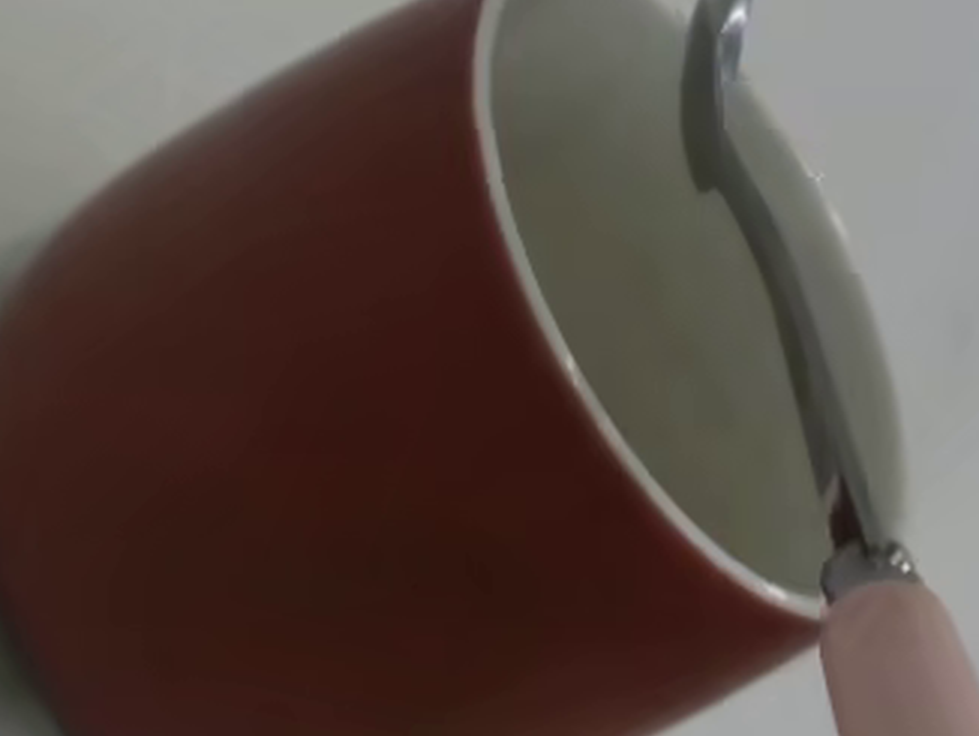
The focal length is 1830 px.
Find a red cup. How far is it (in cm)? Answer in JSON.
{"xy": [394, 497], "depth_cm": 18.5}
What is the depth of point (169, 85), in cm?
29.6
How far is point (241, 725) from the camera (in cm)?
21.3
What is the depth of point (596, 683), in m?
0.193
